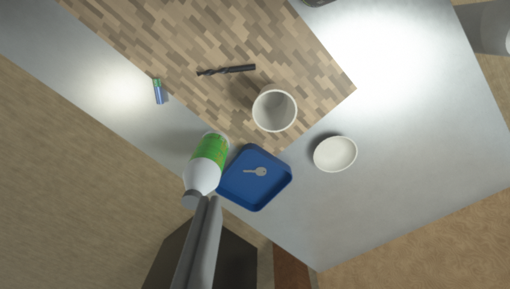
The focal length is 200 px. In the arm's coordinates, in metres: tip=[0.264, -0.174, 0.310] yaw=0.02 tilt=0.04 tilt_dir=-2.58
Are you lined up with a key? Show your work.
Key: pixel (257, 170)
Going straight down, the gripper lands at: (247, 81)
Gap right in the image ≈ 0.016 m
Gap up in the image ≈ -0.208 m
Image right, in the arm's axes = (cos(yaw), sin(yaw)) = (cos(0.02), sin(0.02)) = (1.000, 0.020)
Image up, in the arm's axes = (-sin(yaw), cos(yaw)) = (-0.020, 1.000)
Move = gap right × image right + gap up × image up = 0.016 × (1.000, 0.020) + (-0.208) × (-0.020, 1.000) = (0.020, -0.208) m
Target = tip + move = (0.264, -0.174) + (0.020, -0.208) = (0.284, -0.382) m
Length of the move = √(0.020² + (-0.208)²) = 0.209 m
Lined up (within 0.02 m)? 0.209 ≥ 0.02, so no
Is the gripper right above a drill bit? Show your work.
Drill bit: pixel (228, 70)
Going straight down, the gripper lands at: (247, 81)
Gap right in the image ≈ -0.033 m
Gap up in the image ≈ 0.023 m
Image right, in the arm's axes = (cos(yaw), sin(yaw)) = (cos(0.02), sin(0.02)) = (1.000, 0.020)
Image up, in the arm's axes = (-sin(yaw), cos(yaw)) = (-0.020, 1.000)
Move = gap right × image right + gap up × image up = -0.033 × (1.000, 0.020) + 0.023 × (-0.020, 1.000) = (-0.033, 0.022) m
Target = tip + move = (0.264, -0.174) + (-0.033, 0.022) = (0.231, -0.152) m
Length of the move = √((-0.033)² + 0.022²) = 0.040 m
Lined up (within 0.02 m)? 0.040 ≥ 0.02, so no
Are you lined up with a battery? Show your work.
Battery: pixel (158, 90)
Going straight down, the gripper lands at: (247, 81)
Gap right in the image ≈ -0.172 m
Gap up in the image ≈ -0.012 m
Image right, in the arm's axes = (cos(yaw), sin(yaw)) = (cos(0.02), sin(0.02)) = (1.000, 0.020)
Image up, in the arm's axes = (-sin(yaw), cos(yaw)) = (-0.020, 1.000)
Move = gap right × image right + gap up × image up = -0.172 × (1.000, 0.020) + (-0.012) × (-0.020, 1.000) = (-0.172, -0.015) m
Target = tip + move = (0.264, -0.174) + (-0.172, -0.015) = (0.092, -0.189) m
Length of the move = √((-0.172)² + (-0.015)²) = 0.173 m
Lined up (within 0.02 m)? 0.173 ≥ 0.02, so no
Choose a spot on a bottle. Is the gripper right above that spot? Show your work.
Bottle: pixel (204, 167)
Going straight down, the gripper lands at: (247, 81)
Gap right in the image ≈ -0.066 m
Gap up in the image ≈ -0.108 m
Image right, in the arm's axes = (cos(yaw), sin(yaw)) = (cos(0.02), sin(0.02)) = (1.000, 0.020)
Image up, in the arm's axes = (-sin(yaw), cos(yaw)) = (-0.020, 1.000)
Move = gap right × image right + gap up × image up = -0.066 × (1.000, 0.020) + (-0.108) × (-0.020, 1.000) = (-0.064, -0.109) m
Target = tip + move = (0.264, -0.174) + (-0.064, -0.109) = (0.200, -0.283) m
Length of the move = √((-0.064)² + (-0.109)²) = 0.126 m
Lined up (within 0.02 m)? 0.126 ≥ 0.02, so no
